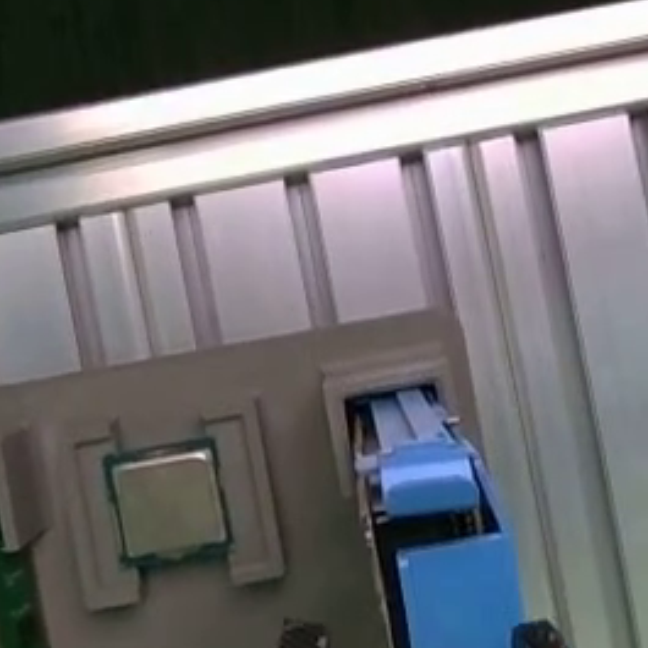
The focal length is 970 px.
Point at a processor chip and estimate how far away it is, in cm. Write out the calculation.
Position in the image: (169, 504)
Edges: (158, 449), (176, 560)
Size in the image = √((176 - 158)² + (560 - 449)²) = 112 px
Actual size ≈ 3.6 cm
Distance = focal length × actual size / size in the image = 970 × 3.6 / 112 = 31.2 cm
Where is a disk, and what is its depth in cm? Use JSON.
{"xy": [460, 617], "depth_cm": 16.9}
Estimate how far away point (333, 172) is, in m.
0.328
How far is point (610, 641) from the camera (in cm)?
32.7
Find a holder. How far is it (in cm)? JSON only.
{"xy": [292, 385], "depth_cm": 31.9}
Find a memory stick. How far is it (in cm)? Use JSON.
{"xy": [25, 629], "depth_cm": 30.5}
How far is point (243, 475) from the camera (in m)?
0.310
